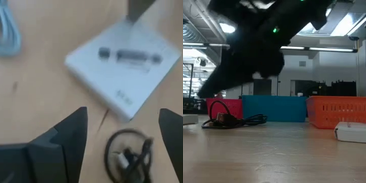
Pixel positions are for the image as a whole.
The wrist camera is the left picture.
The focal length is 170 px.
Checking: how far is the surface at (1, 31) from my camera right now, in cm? about 16.0 cm
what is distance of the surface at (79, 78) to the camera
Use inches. about 6.5 in
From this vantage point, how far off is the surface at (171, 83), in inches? about 7.7 in
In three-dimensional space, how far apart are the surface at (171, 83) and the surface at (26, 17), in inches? about 7.2 in
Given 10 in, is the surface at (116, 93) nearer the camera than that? yes
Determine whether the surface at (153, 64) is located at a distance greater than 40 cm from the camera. no
